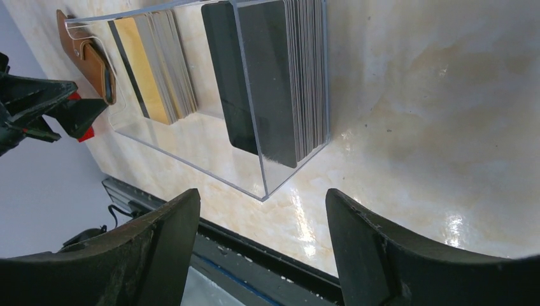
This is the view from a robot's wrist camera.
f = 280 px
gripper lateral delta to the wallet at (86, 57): Left: 23.4 centimeters.
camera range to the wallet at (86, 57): 35.5 centimeters.
